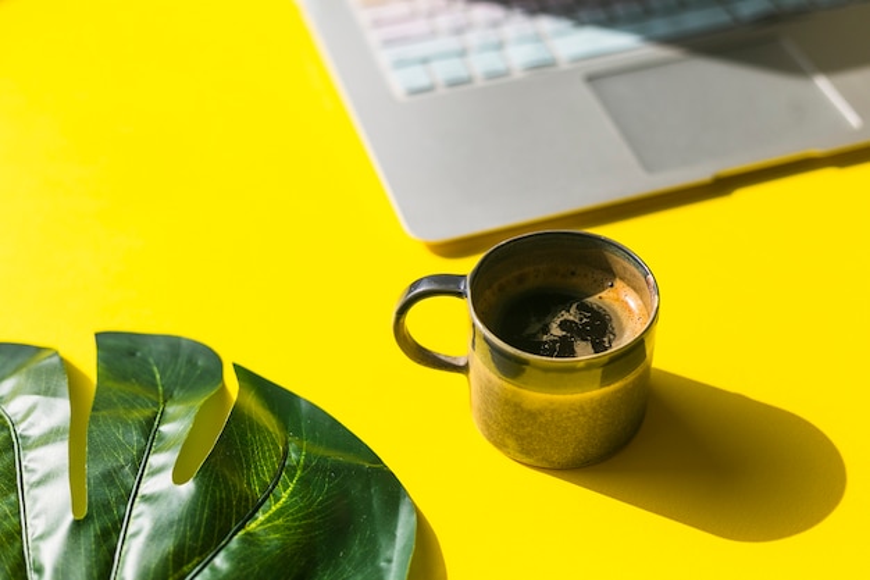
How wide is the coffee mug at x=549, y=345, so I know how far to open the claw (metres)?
0.081 m.

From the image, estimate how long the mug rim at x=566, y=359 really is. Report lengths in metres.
0.072 m.

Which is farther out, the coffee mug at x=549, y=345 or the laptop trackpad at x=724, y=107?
The laptop trackpad.

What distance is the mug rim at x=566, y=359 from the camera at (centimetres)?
58.5 cm.

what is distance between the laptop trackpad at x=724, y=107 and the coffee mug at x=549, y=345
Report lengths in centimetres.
21.0 cm.

